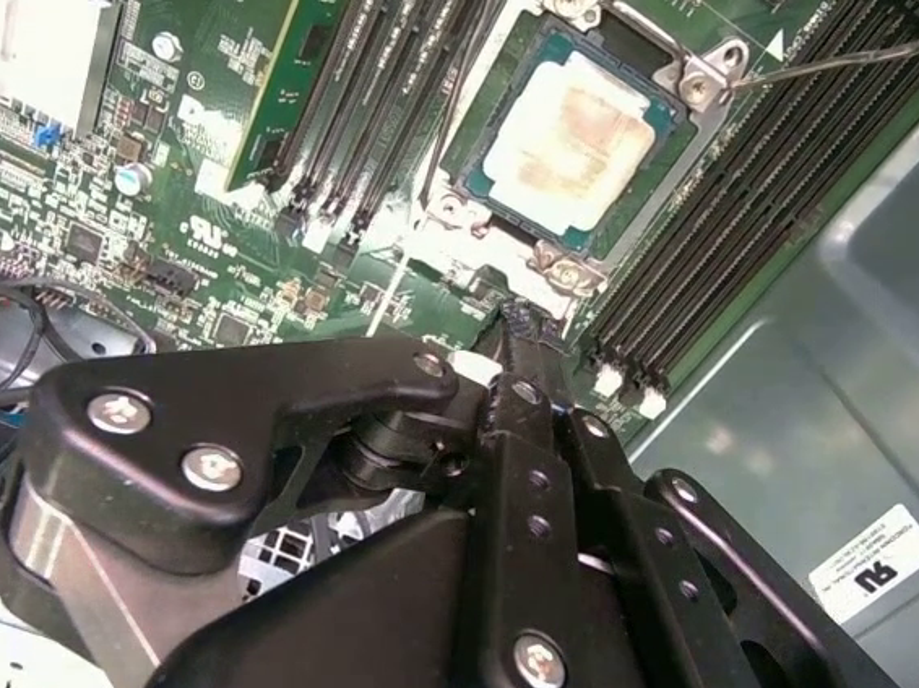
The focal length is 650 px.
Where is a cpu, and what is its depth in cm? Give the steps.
Position in the image: (583, 138)
Edge pixels: (523, 229), (624, 65)
Apparent size = sqrt((624 - 523)^2 + (229 - 65)^2) = 193 px
Actual size: about 5.7 cm
Depth = focal length * actual size / apparent size = 650 * 5.7 / 193 = 19.2 cm
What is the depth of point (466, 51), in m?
0.190
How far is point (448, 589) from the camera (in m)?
0.074
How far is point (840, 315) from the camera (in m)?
0.196
